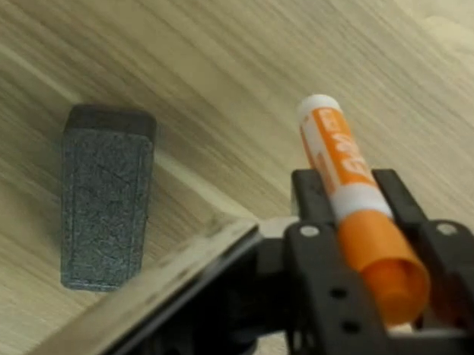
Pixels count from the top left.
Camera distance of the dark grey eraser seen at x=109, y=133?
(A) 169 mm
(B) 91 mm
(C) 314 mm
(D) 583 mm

C

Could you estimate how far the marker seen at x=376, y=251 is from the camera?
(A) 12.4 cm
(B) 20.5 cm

A

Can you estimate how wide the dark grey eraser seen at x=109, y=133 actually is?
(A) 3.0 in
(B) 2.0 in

B

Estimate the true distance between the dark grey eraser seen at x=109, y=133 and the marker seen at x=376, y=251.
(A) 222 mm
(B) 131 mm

A

